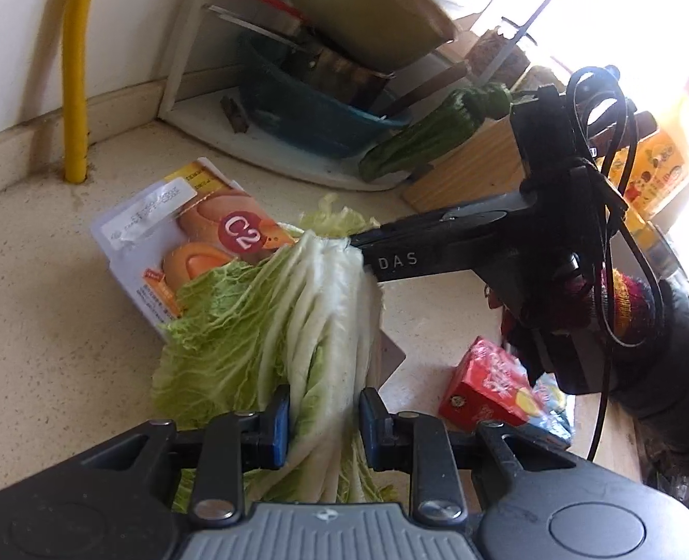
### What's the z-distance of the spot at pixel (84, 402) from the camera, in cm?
15.5 cm

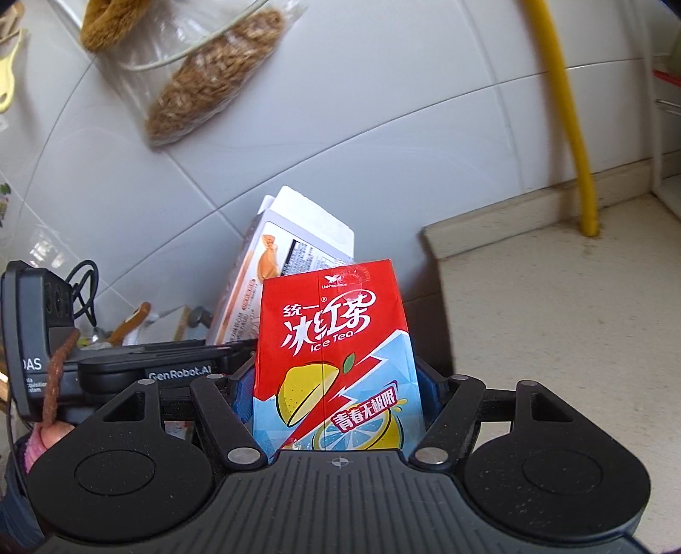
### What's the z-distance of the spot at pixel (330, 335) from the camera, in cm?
12.1 cm

